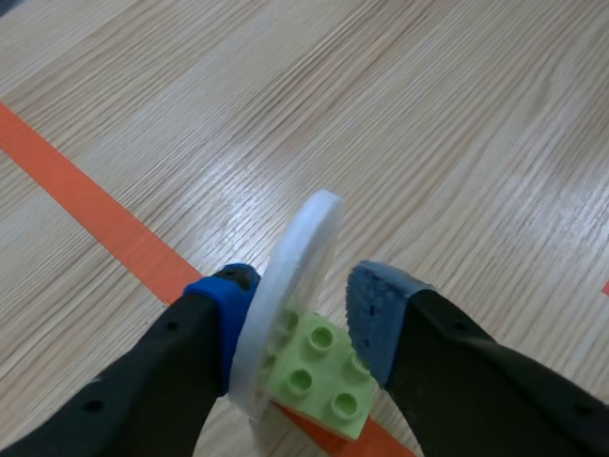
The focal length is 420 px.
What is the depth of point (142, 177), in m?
0.21
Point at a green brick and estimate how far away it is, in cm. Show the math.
Location: (324, 375)
Edge pixels: (302, 414), (347, 333)
Apparent size = sqrt((347 - 302)^2 + (414 - 333)^2) = 93 px
True size ≈ 3.0 cm
Depth = focal length * true size / apparent size = 420 * 3.0 / 93 = 13.5 cm
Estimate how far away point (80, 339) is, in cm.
17.6
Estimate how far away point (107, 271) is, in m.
0.19
